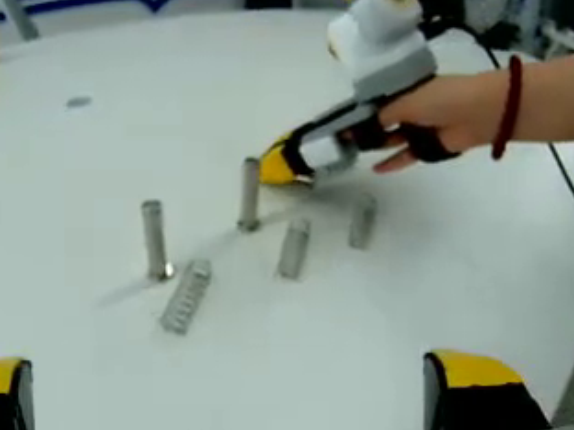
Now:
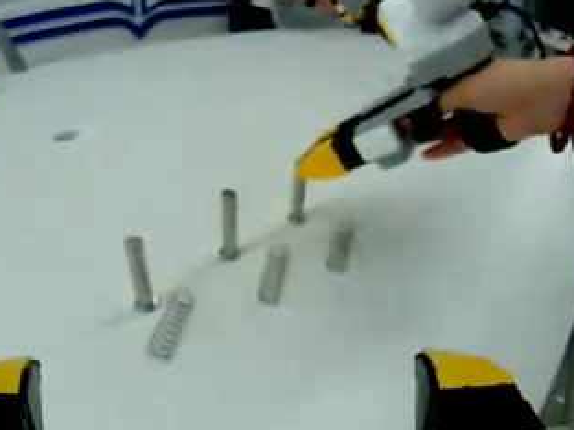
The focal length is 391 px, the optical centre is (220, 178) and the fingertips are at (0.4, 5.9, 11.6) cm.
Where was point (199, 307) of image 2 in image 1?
[216, 280]
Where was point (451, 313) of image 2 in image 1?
[470, 301]
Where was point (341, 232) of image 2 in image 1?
[364, 210]
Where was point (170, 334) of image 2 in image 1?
[186, 307]
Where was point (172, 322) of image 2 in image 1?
[187, 294]
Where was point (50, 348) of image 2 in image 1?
[54, 325]
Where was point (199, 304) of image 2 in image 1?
[216, 276]
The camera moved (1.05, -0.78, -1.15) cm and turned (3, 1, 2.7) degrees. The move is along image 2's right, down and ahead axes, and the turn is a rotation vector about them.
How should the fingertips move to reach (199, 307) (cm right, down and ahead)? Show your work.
In image 1: (216, 280)
Lens distortion: too large to triangulate
Depth ≈ 26.2 cm
Right of the camera ≈ -1.5 cm
Down from the camera ≈ 9.0 cm
Offset = (right, down, depth) - fingertips = (-1.5, 9.0, 26.2) - (0.4, 5.9, 11.6) = (-1.9, 3.1, 14.6) cm
Between the fingers? no
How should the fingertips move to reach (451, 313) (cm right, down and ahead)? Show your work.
In image 1: (470, 301)
Lens distortion: too large to triangulate
Depth ≈ 23.8 cm
Right of the camera ≈ 16.9 cm
Down from the camera ≈ 9.9 cm
Offset = (right, down, depth) - fingertips = (16.9, 9.9, 23.8) - (0.4, 5.9, 11.6) = (16.5, 4.0, 12.2) cm
Between the fingers? no
